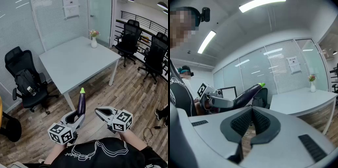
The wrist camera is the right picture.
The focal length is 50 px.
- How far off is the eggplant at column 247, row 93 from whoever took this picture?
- It's 17.0 cm away.
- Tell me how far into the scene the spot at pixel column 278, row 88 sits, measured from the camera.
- Roughly 138.8 cm from the viewpoint.
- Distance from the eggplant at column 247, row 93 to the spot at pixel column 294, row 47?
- It comes to 206.6 cm.
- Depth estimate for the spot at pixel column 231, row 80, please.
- Roughly 206.4 cm from the viewpoint.
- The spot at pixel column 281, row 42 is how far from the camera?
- Maybe 128.7 cm.
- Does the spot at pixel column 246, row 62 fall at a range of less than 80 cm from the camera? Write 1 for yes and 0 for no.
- 0
